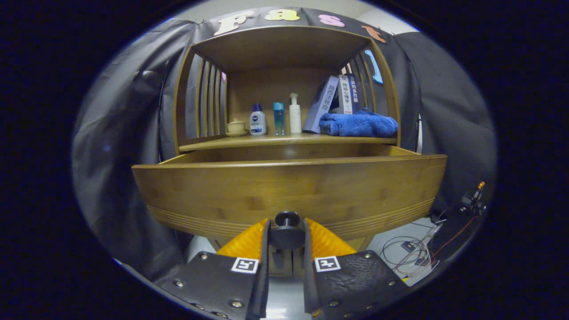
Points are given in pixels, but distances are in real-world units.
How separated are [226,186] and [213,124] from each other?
1.401 feet

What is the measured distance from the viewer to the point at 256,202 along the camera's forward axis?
154 millimetres

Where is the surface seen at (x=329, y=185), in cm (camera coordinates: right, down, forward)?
(4.4, 2.4, 14.8)

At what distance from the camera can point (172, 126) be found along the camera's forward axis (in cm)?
53.7

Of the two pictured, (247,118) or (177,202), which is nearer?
(177,202)

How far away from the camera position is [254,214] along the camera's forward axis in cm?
15.8

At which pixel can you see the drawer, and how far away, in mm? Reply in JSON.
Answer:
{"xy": [288, 186], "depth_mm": 149}

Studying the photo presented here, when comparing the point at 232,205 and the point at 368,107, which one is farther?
the point at 368,107

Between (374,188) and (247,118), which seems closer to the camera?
(374,188)

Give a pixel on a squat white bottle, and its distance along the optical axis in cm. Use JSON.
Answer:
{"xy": [258, 121], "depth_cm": 52.2}

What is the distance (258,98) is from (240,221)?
1.955 feet

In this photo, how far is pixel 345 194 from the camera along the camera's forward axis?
0.150 meters

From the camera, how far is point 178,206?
0.508 feet

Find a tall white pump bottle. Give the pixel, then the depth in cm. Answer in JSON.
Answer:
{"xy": [295, 114], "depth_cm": 53.6}

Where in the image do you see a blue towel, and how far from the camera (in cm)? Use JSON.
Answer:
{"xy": [359, 124], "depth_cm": 26.9}

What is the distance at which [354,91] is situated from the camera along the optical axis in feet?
1.331

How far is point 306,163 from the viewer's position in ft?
0.466

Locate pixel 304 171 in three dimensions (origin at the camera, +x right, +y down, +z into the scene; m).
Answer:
(0.017, 0.006, 0.144)

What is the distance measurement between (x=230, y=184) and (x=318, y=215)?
0.107 m

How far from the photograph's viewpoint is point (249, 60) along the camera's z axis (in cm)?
42.3

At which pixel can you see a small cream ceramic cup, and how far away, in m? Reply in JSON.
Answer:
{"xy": [235, 126], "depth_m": 0.514}

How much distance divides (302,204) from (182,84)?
431 mm

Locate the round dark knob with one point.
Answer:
(287, 218)
